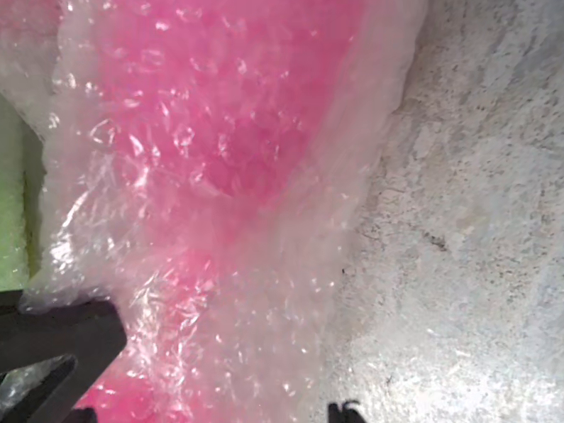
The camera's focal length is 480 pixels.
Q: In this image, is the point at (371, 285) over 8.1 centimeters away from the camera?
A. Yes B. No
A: A.
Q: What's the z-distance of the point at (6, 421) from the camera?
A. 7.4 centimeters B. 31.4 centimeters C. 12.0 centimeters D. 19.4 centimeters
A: C.
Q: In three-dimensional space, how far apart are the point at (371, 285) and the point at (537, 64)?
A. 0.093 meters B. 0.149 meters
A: A.
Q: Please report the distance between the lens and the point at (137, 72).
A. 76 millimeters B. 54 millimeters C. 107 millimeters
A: C.
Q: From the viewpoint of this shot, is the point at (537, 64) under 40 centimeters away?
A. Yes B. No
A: A.
